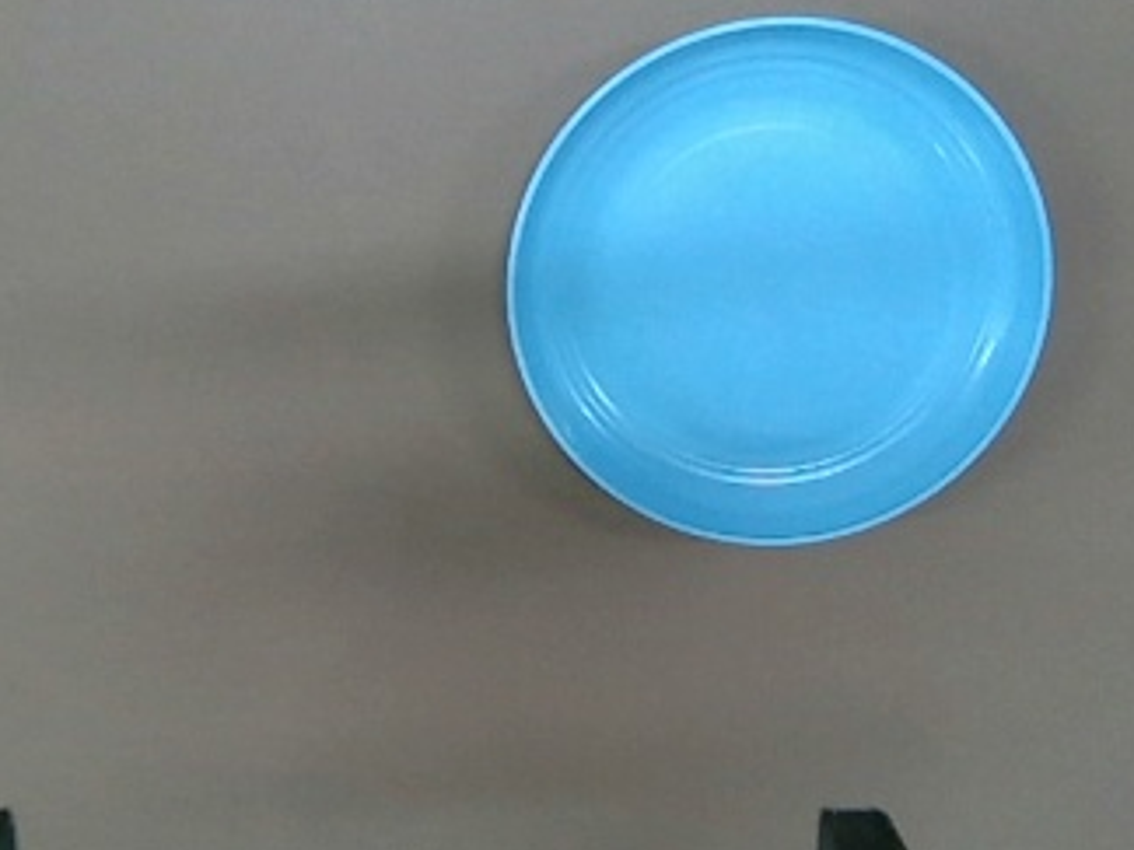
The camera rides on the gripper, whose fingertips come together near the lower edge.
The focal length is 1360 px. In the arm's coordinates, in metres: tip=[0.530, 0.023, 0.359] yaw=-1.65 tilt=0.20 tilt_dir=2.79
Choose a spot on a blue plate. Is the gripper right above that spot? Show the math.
Blue plate: pixel (782, 274)
Spot straight below the gripper: (528, 239)
Offset right in the picture: about 0.095 m
Offset up in the picture: about -0.019 m
Picture right, in the arm's axes = (cos(yaw), sin(yaw)) = (cos(-1.65), sin(-1.65)) = (-0.079, -0.997)
Picture up, in the arm's axes = (-sin(yaw), cos(yaw)) = (0.997, -0.079)
Move = offset right * picture right + offset up * picture up = 0.095 * (-0.079, -0.997) + (-0.019) * (0.997, -0.079) = (-0.026, -0.093) m
New position = tip + move = (0.530, 0.023) + (-0.026, -0.093) = (0.504, -0.070) m
Length of the move = sqrt((-0.026)^2 + (-0.093)^2) = 0.097 m
Lined up (within 0.02 m)? 0.097 >= 0.02, so no
